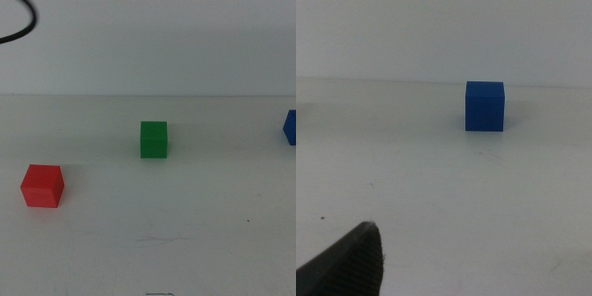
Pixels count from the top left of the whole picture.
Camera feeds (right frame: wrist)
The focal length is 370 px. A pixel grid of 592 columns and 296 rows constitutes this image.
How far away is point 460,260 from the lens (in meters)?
0.30

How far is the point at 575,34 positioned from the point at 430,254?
0.44 metres

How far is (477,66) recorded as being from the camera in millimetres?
628

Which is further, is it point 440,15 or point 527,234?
point 440,15

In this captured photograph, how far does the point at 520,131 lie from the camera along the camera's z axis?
49.3cm

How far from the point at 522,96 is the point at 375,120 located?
0.24 meters

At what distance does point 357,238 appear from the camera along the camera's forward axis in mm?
103

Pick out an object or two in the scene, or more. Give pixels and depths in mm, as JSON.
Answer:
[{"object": "blue cube", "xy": [484, 105], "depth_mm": 470}]

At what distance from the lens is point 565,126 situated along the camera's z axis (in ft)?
1.65

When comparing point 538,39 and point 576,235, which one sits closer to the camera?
point 576,235

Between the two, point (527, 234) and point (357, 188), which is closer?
point (527, 234)

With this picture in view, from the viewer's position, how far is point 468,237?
1.075 feet

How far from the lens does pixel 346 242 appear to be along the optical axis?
0.10 metres

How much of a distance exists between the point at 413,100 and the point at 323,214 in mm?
273

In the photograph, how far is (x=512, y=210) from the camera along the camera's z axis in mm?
358

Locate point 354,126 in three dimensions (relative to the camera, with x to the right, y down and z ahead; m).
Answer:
(-0.120, -0.028, 0.512)

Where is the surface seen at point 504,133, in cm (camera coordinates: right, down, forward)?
(8.1, -1.9, 49.1)

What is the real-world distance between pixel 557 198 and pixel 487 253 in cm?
10.5
